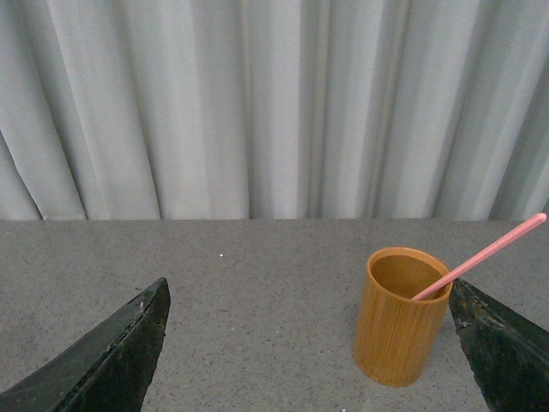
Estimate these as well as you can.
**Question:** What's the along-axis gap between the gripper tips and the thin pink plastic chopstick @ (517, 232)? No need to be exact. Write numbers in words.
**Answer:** Six inches.

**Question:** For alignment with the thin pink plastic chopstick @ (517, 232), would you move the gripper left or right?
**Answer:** Right.

